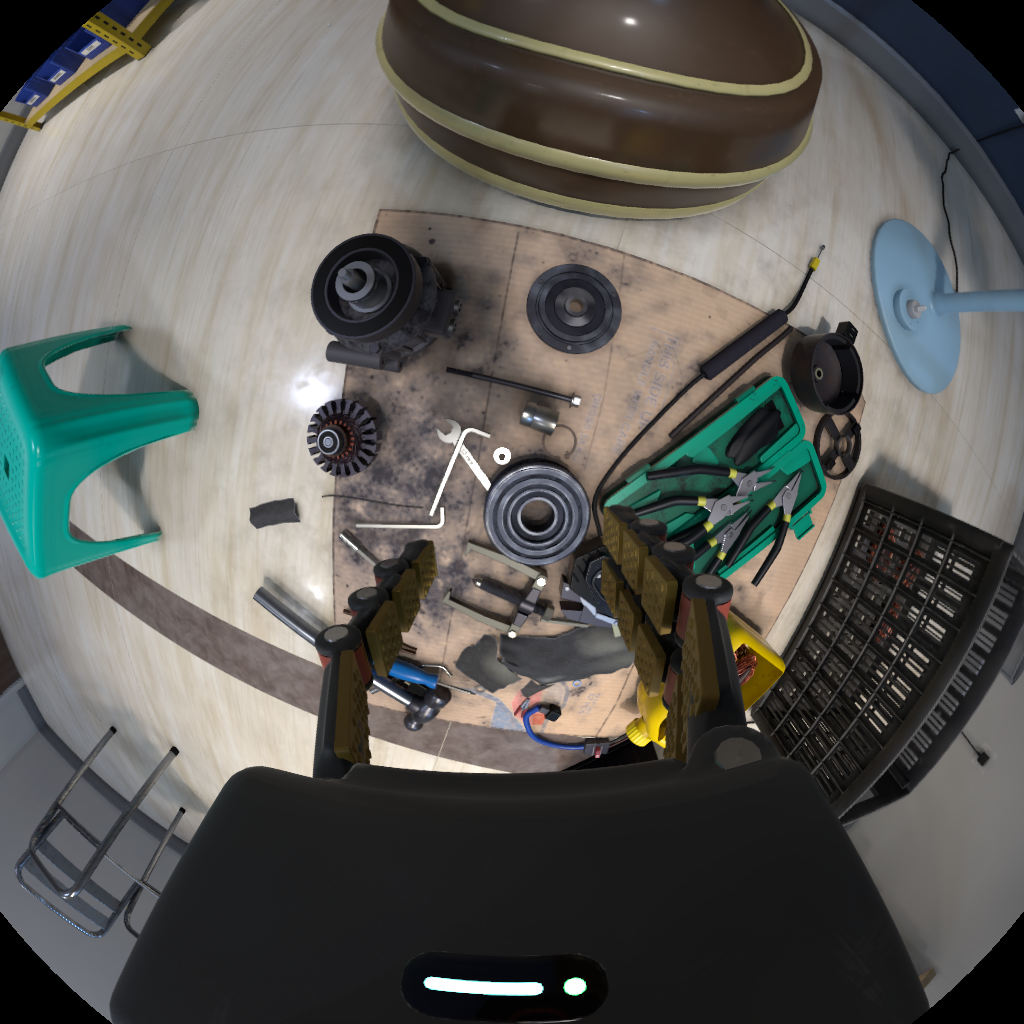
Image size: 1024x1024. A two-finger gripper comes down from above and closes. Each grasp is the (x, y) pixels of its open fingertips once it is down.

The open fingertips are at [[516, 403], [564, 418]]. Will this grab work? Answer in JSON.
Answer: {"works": true}

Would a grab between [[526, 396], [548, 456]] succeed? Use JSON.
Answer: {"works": false, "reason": "blocked"}

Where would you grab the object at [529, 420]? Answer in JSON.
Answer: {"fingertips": [[530, 437], [546, 396]]}

